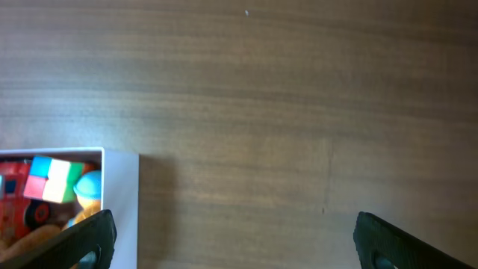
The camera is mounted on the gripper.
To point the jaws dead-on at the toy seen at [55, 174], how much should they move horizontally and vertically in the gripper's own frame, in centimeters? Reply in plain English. In the gripper's frame, pointing the fingers straight at the toy seen at [55, 174] calls for a shift of 22.2 cm left and 9.6 cm down.
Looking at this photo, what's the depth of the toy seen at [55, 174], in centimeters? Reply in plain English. The camera sees the toy seen at [55, 174] at a depth of 29.3 cm.
